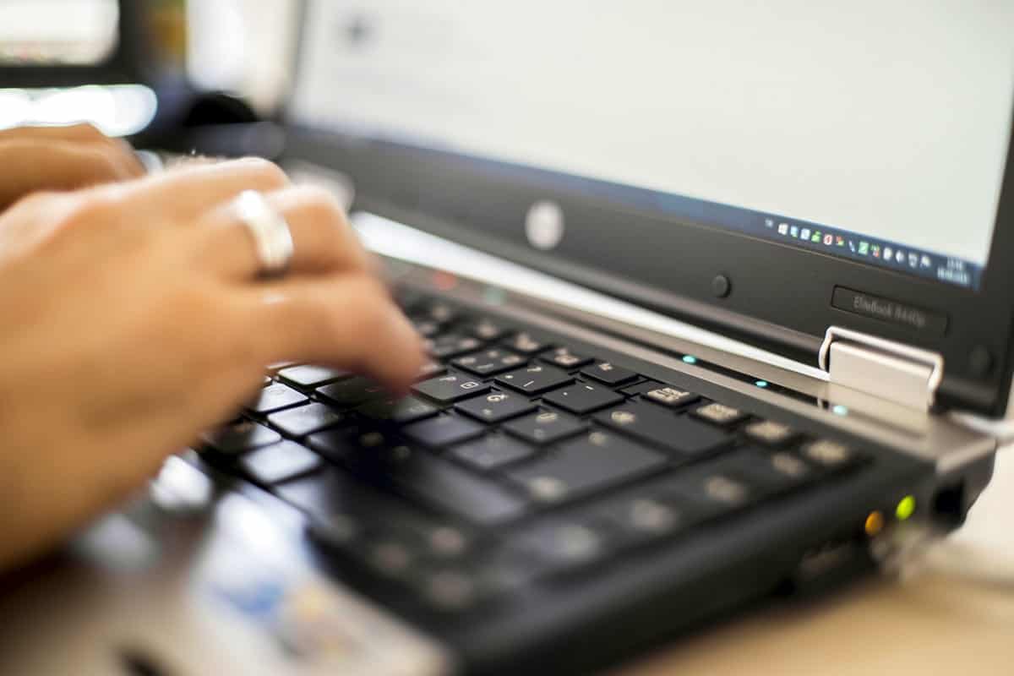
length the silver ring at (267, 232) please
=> Approximately 2.2 cm
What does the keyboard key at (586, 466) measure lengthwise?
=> Approximately 3.5 cm
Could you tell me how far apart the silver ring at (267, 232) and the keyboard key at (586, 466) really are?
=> Approximately 9.4 cm
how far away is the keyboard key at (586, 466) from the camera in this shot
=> Approximately 34.2 cm
